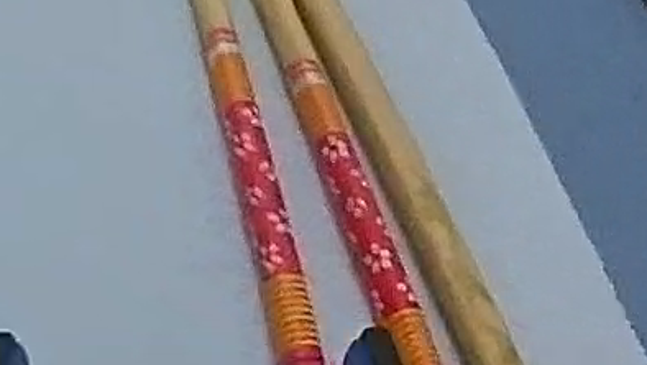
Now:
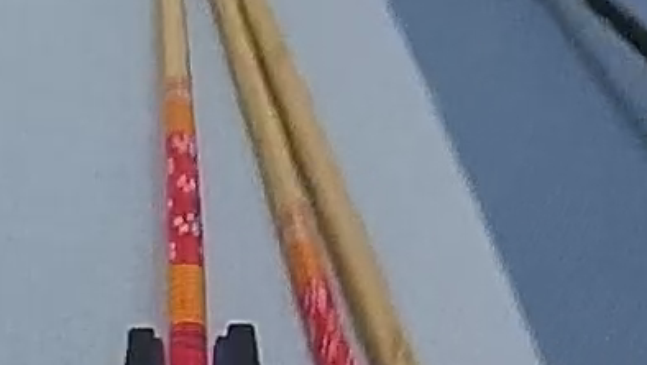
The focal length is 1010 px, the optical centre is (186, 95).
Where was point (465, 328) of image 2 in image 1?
[497, 186]
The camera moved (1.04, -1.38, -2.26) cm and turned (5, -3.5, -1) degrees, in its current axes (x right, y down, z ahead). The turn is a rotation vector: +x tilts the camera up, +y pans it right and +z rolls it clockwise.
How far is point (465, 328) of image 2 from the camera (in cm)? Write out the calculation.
Same point in image 1: (497, 186)
Lens distortion: too large to triangulate
Depth ≈ 18.9 cm
